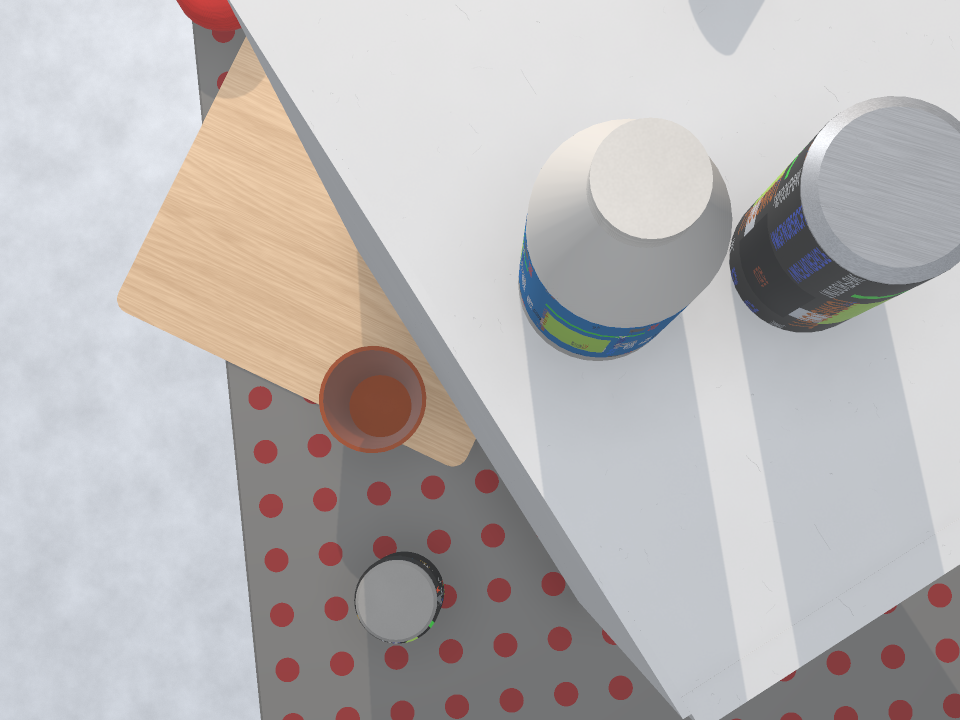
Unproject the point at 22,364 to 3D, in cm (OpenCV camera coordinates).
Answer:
(-54.7, 0.5, 183.7)

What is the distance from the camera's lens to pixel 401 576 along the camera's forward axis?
3.426ft

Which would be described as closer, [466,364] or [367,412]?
[466,364]

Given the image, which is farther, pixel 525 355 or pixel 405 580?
pixel 405 580

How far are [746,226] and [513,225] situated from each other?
8.7 cm

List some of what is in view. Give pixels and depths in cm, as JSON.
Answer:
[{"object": "jar", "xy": [399, 597], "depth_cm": 104.3}, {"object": "can", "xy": [853, 217], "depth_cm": 42.2}]

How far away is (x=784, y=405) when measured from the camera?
1.808 ft

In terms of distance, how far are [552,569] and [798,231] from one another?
0.746 m

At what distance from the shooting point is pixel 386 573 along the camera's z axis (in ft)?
3.427

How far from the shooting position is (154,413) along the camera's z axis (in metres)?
1.832

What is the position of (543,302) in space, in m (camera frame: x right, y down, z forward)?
(0.020, -0.018, 0.472)

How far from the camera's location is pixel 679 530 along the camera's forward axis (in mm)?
547

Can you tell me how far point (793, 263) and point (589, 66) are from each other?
0.140 meters

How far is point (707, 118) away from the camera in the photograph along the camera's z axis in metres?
0.561

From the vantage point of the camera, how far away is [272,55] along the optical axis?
0.563 metres

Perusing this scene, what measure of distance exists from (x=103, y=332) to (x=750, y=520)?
1.407m

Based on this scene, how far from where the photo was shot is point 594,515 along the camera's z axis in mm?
548

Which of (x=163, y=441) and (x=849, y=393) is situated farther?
(x=163, y=441)
